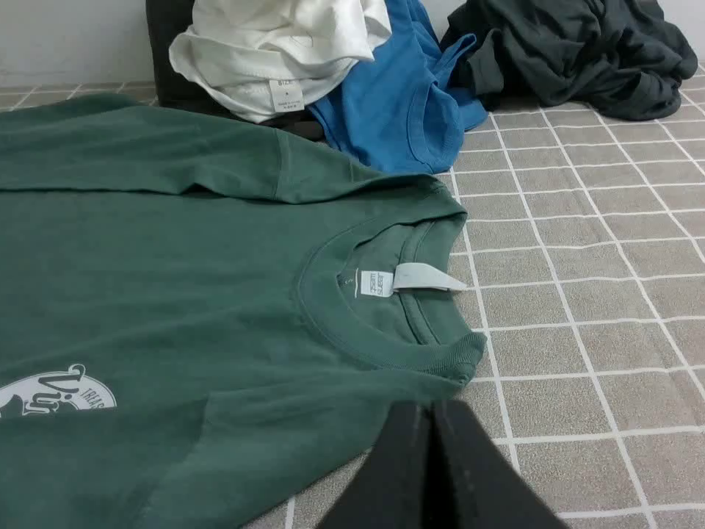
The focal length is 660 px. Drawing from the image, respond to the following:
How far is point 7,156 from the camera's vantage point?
1.866ft

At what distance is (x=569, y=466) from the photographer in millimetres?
289

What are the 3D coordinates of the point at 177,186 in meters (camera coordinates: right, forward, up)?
(-0.134, 0.528, 0.060)

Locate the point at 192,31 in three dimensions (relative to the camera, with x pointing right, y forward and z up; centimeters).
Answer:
(-13.8, 60.1, 20.2)

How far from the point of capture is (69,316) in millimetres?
411

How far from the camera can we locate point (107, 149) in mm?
556

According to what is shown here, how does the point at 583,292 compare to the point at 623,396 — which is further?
the point at 583,292

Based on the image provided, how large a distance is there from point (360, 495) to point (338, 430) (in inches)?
9.23

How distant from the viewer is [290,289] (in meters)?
0.416

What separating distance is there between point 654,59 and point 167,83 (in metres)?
0.430

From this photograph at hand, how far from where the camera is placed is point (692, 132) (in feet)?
1.823

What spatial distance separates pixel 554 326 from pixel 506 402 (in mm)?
68

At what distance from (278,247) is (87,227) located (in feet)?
0.461

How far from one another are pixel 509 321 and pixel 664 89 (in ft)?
1.040

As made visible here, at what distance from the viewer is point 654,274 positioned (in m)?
0.399

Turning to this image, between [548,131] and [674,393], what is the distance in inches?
12.75

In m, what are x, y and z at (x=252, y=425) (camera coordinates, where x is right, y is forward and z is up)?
(-0.047, 0.321, -0.077)

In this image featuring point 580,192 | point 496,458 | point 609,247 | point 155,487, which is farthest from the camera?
point 580,192

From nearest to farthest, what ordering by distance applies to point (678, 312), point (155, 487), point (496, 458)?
point (496, 458) < point (155, 487) < point (678, 312)

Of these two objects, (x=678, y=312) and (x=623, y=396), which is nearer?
(x=623, y=396)

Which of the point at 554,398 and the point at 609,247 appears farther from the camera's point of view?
the point at 609,247

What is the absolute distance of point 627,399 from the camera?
318mm

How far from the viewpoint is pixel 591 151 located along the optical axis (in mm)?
544
